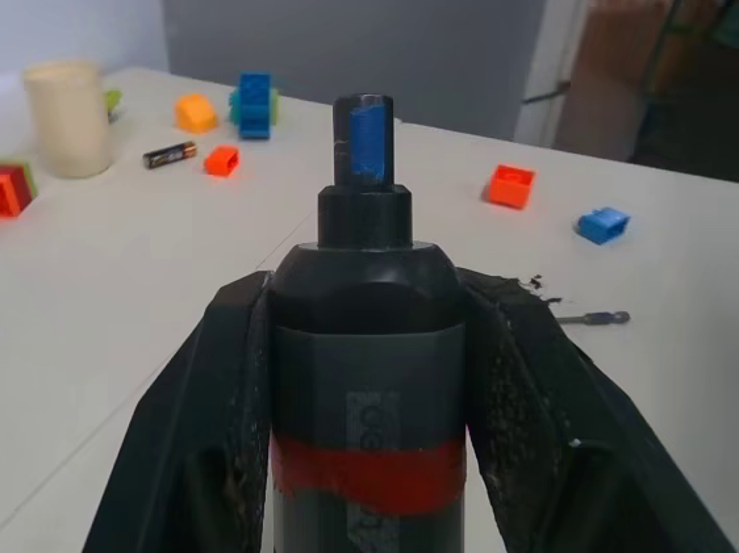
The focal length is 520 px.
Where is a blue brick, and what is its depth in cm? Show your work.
Location: (602, 223)
Edge pixels: (583, 215), (622, 235)
Size in pixels = √((622 - 583)² + (235 - 215)²) = 44 px
Real size ≈ 3.4 cm
Distance = focal length · real size / size in pixels = 520 · 3.4 / 44 = 40.2 cm
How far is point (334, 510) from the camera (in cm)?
8.4
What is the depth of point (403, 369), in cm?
7.9
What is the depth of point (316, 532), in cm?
8.7
